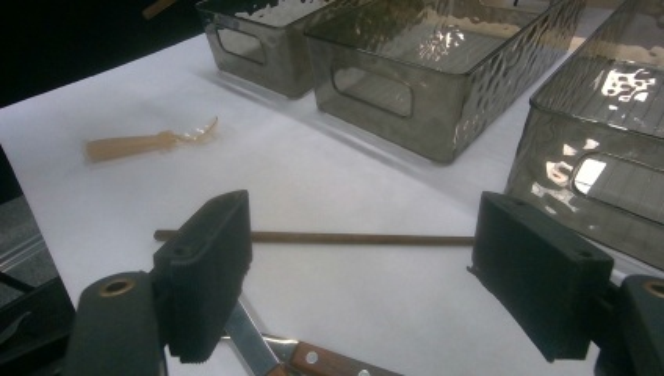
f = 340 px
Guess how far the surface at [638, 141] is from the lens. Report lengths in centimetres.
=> 15.7 cm
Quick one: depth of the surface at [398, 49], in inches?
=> 15.9 in
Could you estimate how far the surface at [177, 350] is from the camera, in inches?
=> 2.7 in
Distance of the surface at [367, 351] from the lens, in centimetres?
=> 17.6 cm
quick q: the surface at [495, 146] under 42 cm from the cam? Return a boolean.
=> true
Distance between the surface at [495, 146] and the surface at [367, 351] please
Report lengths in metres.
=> 0.195 m
